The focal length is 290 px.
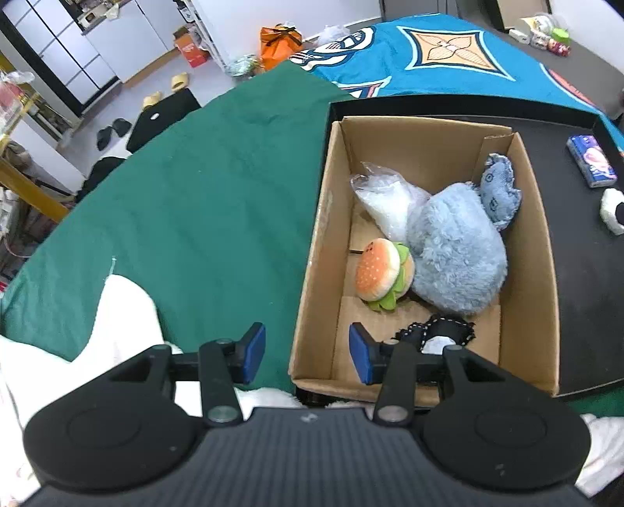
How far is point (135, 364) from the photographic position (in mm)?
77

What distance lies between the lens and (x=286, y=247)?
280 millimetres

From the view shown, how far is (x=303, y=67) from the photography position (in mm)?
418

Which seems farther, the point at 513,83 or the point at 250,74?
the point at 250,74

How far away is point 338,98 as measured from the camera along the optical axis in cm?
35.3

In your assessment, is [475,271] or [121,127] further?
[121,127]

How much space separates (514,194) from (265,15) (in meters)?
1.357

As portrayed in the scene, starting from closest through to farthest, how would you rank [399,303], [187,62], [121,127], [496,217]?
[496,217]
[399,303]
[121,127]
[187,62]

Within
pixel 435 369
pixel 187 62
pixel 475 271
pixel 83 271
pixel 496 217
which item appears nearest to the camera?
pixel 435 369

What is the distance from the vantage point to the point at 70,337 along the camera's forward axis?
0.327 m

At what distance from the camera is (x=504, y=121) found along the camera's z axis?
0.266 m

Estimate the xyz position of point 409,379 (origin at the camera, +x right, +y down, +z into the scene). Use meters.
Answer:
(0.028, 0.033, 0.072)

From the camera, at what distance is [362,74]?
0.366m

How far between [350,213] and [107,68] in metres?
2.907

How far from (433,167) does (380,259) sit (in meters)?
0.097

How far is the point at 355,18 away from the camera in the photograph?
1089 mm

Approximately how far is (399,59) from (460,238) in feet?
1.221

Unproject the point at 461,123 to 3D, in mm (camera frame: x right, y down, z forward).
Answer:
(111, -99, 172)

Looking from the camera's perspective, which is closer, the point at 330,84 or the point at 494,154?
the point at 494,154

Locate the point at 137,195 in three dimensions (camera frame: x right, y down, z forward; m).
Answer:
(-0.264, -0.100, 0.388)

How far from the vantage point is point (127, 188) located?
40.4cm

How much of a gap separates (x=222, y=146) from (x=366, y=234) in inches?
9.96

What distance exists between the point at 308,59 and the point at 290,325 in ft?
1.413
